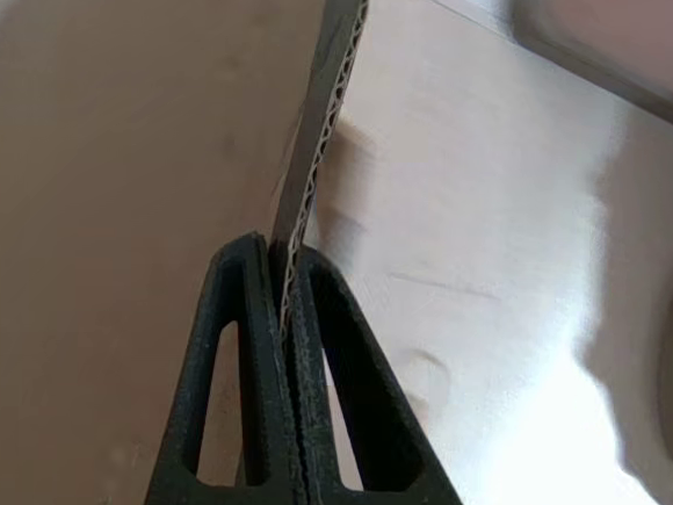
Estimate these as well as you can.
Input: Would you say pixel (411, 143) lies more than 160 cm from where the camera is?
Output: no
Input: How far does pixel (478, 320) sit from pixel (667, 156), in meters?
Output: 0.471 m
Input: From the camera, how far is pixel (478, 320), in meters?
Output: 0.976 m
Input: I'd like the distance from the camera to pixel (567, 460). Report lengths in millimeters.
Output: 1082 mm
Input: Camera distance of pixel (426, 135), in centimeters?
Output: 92.5 cm
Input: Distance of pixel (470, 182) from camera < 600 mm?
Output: no
